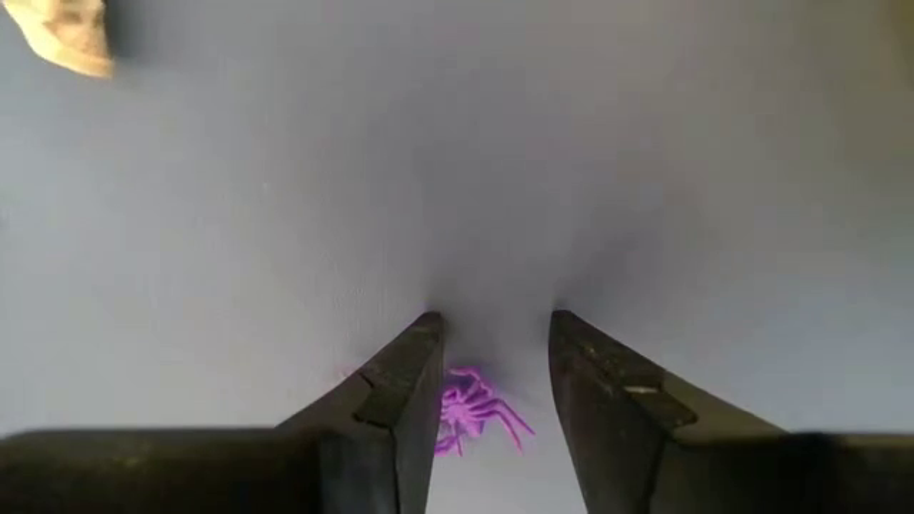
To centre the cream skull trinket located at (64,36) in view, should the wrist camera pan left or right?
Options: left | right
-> left
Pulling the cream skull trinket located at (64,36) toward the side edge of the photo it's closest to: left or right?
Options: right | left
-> left
